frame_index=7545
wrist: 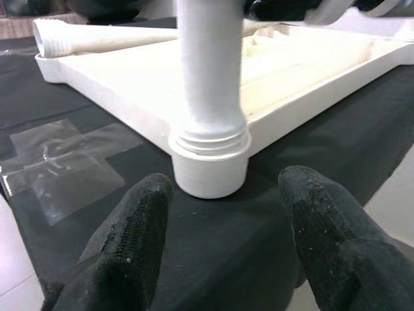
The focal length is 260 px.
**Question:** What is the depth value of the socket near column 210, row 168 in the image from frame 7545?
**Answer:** That's 16.2cm.

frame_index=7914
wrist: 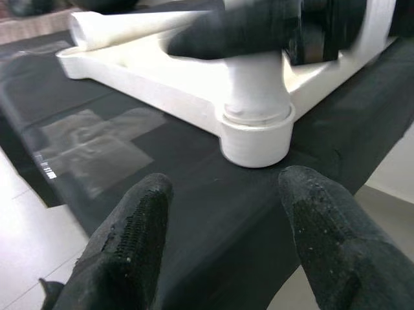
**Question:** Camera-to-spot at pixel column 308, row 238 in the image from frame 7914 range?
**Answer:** Somewhere near 7.5cm.

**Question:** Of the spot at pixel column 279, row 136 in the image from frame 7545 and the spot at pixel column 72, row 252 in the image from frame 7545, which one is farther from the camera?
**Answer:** That's the spot at pixel column 279, row 136 in the image from frame 7545.

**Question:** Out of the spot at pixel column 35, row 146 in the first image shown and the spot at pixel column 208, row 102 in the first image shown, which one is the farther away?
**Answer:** The spot at pixel column 35, row 146 in the first image shown, by depth.

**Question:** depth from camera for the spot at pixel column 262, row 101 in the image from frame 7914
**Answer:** 15.7cm from the camera.

